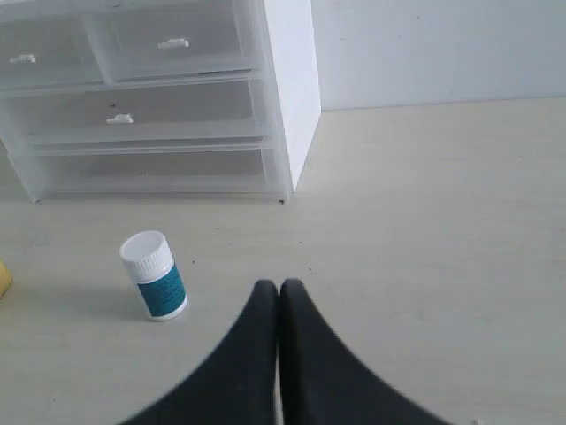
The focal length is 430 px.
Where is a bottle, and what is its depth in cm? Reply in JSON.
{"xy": [153, 276], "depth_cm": 34.4}
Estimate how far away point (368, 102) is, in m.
0.67
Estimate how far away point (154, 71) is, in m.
0.45
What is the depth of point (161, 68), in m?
0.45
